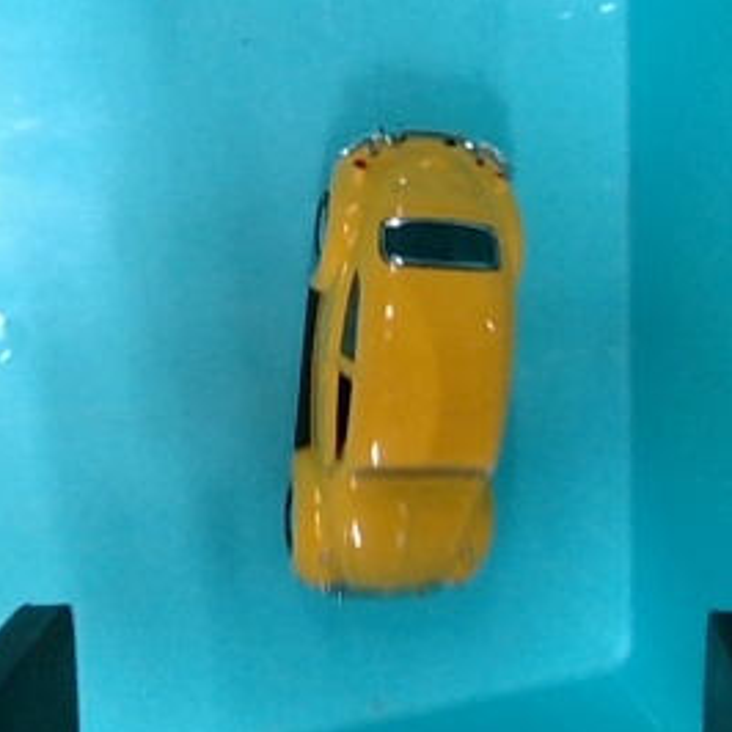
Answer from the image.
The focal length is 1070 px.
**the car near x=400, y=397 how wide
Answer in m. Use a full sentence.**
For the car near x=400, y=397, the width is 0.048 metres.

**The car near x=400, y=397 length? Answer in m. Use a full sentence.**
The actual length of the car near x=400, y=397 is close to 0.103 metres.

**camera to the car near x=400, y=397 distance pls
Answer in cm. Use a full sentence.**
The depth of the car near x=400, y=397 is 22.4 centimetres.

